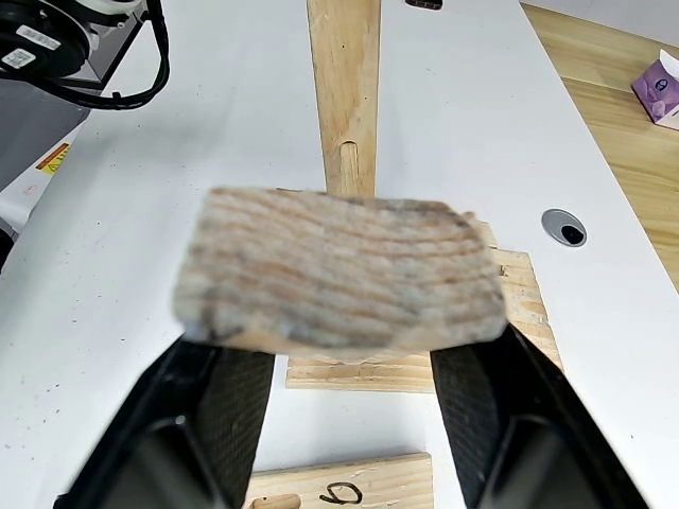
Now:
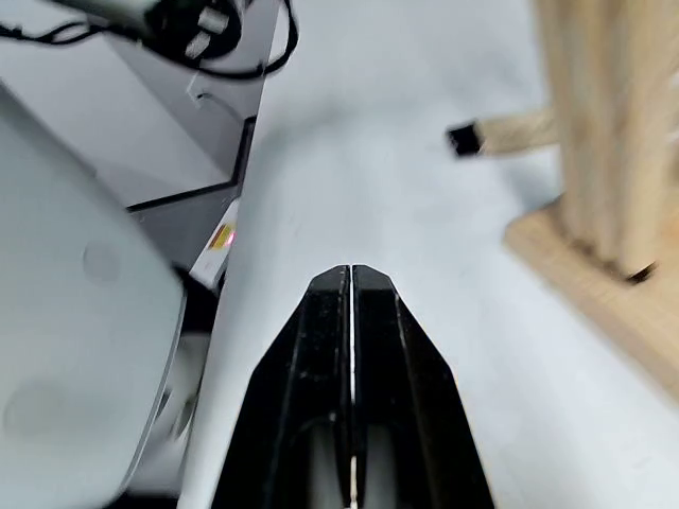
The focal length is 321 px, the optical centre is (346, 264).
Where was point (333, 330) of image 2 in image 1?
on the gripper
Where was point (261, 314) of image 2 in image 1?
[54, 300]
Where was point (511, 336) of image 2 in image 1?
hidden
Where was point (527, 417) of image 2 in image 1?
hidden
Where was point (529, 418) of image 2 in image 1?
hidden
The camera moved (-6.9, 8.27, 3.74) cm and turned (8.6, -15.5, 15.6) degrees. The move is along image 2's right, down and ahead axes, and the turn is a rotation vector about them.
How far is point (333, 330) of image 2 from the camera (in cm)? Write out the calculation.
In image 1: it moves with the camera, so can't triangulate
Depth by eye ≈ 6.6 cm
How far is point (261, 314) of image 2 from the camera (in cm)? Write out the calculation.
In image 1: (54, 300)
Lens distortion: small
With the camera's turn undone = (54, 300) rotated by (-8.6, 15.5, -15.6) degrees = (198, 396)
Disparity in y = 396 − 314 = 82 px
Pixels from centre = 396 − 264 = 132 px
Depth = (focal length × move down − pixels from centre × move ahead) / disparity = (321 × 8.27 − 132 × 3.74) / 82 = (2654.67 − 493.68) / 82 = 2160.99 / 82 = 26.4 cm
